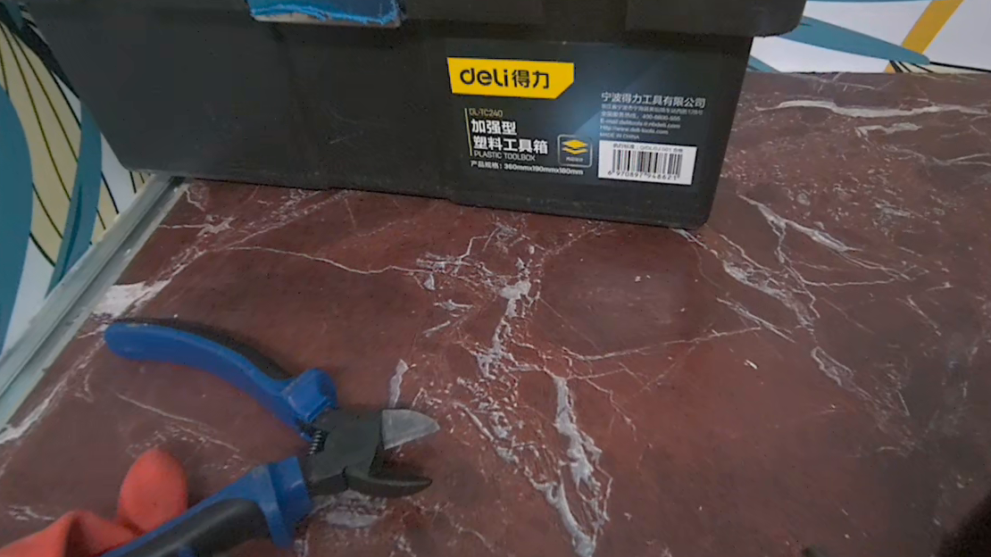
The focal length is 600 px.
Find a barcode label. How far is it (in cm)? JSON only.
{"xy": [662, 163], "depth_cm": 26.7}
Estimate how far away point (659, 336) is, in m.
0.25
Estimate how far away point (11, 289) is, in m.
0.33
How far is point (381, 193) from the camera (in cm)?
32.6
